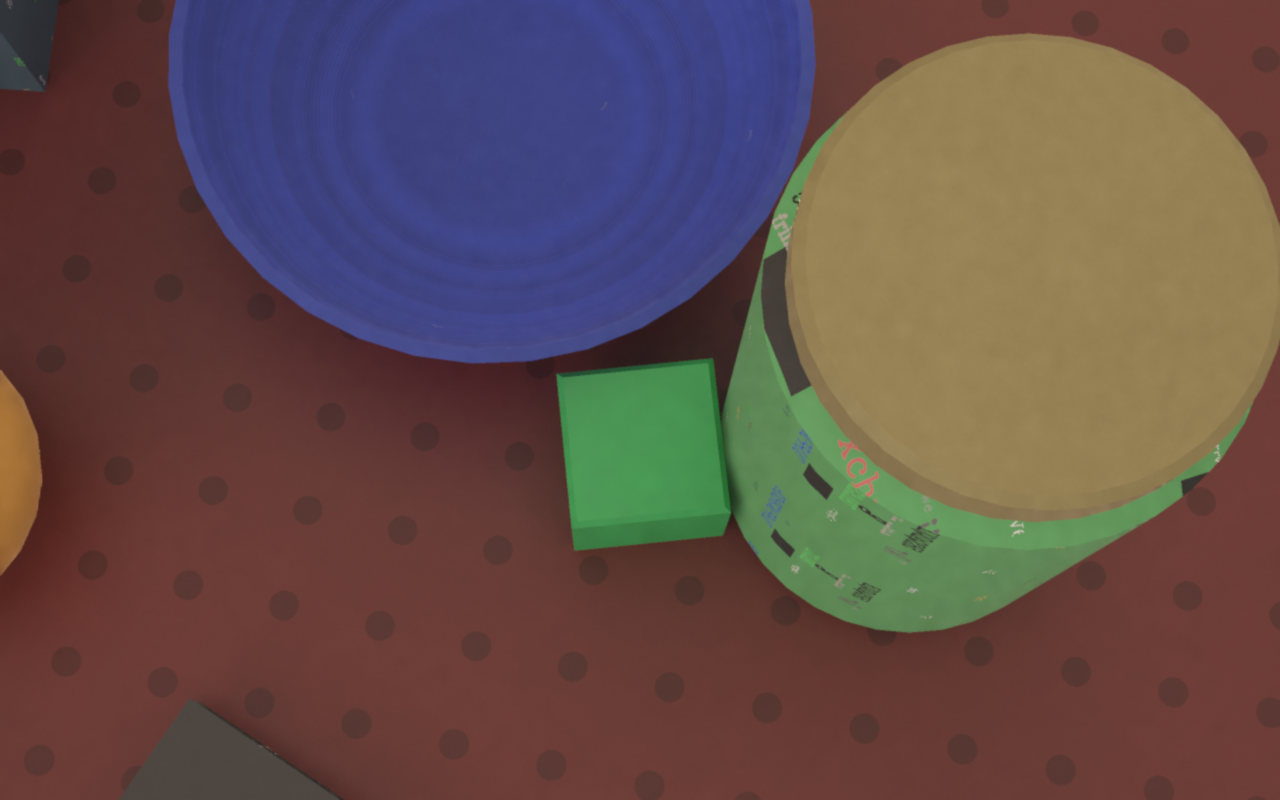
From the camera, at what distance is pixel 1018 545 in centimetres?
31.4

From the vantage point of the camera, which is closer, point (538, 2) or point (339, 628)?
point (339, 628)

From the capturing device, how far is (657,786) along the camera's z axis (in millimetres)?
436

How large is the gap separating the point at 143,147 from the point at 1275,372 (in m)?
0.275

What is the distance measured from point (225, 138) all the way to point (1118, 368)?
224mm

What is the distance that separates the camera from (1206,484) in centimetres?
45.3

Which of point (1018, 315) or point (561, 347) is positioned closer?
point (1018, 315)

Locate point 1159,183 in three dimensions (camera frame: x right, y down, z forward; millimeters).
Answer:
(82, -34, 308)

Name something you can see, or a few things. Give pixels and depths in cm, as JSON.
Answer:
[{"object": "jar", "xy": [996, 329], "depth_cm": 30.2}]

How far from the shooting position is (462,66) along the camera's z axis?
46.9 cm

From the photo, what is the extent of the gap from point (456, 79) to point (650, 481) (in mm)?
118

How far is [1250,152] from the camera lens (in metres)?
0.472

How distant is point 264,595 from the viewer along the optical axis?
444mm

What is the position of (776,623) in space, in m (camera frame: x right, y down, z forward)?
(0.031, 0.051, 0.445)

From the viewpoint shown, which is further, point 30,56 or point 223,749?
point 30,56

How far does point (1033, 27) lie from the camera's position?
478mm

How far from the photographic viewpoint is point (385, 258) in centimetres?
45.2

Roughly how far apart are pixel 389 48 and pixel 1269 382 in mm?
225
